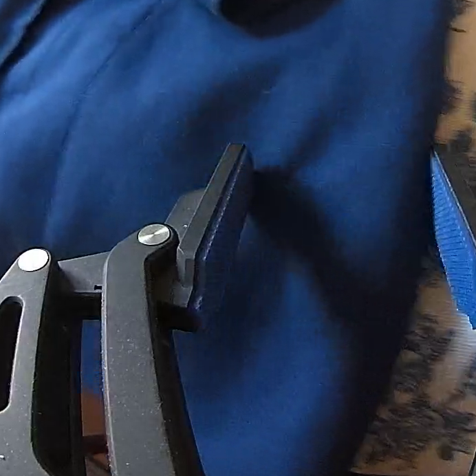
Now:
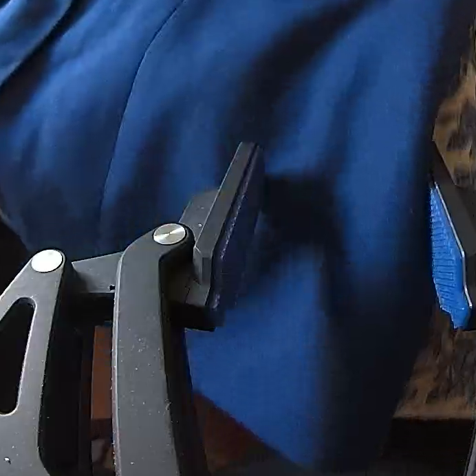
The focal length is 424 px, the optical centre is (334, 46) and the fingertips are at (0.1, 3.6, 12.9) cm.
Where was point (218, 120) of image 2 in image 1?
[155, 166]
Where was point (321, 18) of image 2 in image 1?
[265, 64]
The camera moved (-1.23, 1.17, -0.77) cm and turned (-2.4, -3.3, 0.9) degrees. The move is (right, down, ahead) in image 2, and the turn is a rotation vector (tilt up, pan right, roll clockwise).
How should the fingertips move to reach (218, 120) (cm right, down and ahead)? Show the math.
Same point in image 1: (155, 166)
Lens distortion: too large to triangulate
Estimated depth ~ 13.6 cm
Right of the camera ~ -3.9 cm
Down from the camera ~ 2.5 cm
From the fingertips = (right, down, depth) - fingertips = (-3.9, 2.5, 13.6) - (0.1, 3.6, 12.9) = (-4.0, -1.1, 0.7) cm
Between the fingers? maybe
